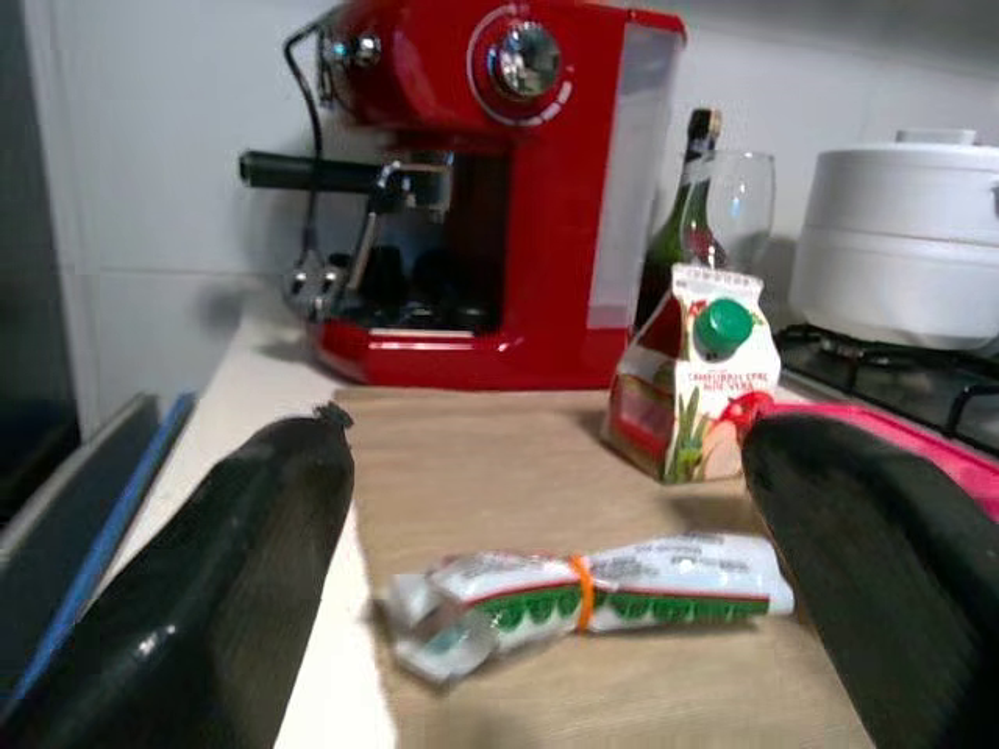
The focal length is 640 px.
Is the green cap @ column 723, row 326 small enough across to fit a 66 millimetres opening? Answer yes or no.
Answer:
Yes
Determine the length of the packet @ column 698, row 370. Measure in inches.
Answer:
5.0 inches
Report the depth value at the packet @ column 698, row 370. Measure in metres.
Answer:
0.347 metres
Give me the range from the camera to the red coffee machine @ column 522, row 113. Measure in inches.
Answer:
16.7 inches
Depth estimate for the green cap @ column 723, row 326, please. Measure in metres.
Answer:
0.342 metres
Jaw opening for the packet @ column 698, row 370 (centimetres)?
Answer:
8.2 centimetres
